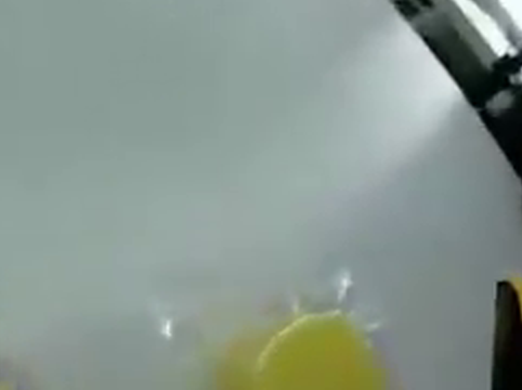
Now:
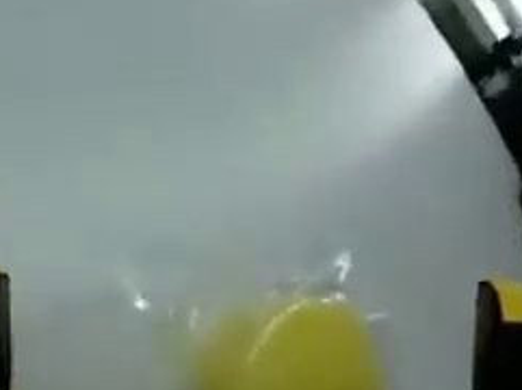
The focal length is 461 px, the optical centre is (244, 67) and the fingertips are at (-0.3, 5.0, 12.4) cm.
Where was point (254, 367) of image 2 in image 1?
[262, 377]
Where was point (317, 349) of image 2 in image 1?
[321, 360]
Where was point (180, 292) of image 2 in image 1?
[192, 312]
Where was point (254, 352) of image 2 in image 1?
[262, 363]
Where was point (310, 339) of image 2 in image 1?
[314, 350]
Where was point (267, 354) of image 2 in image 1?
[274, 365]
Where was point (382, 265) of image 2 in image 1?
[386, 280]
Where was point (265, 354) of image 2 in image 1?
[272, 365]
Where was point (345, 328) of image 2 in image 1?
[346, 339]
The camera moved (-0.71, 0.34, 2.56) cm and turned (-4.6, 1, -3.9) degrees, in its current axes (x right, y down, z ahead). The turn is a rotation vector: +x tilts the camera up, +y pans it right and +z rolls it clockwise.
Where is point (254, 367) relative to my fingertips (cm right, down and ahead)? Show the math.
In image 1: (262, 377)
Lens distortion: too large to triangulate
Depth by eye ≈ 13.5 cm
Right of the camera ≈ 0.3 cm
Down from the camera ≈ 10.4 cm
From the fingertips = (right, down, depth) - fingertips = (0.3, 10.4, 13.5) - (-0.3, 5.0, 12.4) = (0.6, 5.4, 1.1) cm
Between the fingers? no
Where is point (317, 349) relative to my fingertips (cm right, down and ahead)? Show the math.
In image 1: (321, 360)
Lens distortion: too large to triangulate
Depth by eye ≈ 15.4 cm
Right of the camera ≈ 2.8 cm
Down from the camera ≈ 11.0 cm
From the fingertips = (right, down, depth) - fingertips = (2.8, 11.0, 15.4) - (-0.3, 5.0, 12.4) = (3.1, 6.0, 3.0) cm
Between the fingers? no
